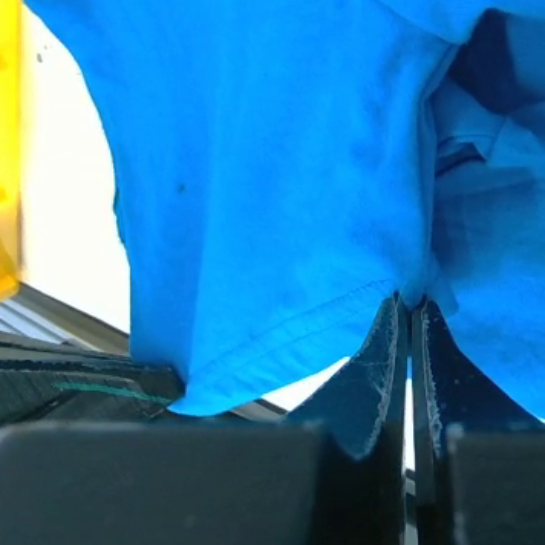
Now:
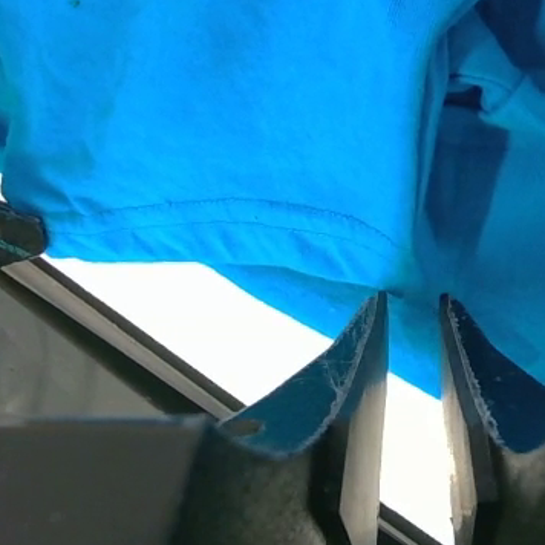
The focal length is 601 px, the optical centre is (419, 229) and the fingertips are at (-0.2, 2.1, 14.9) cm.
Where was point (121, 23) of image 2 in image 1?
[203, 190]
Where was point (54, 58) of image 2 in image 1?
[168, 241]
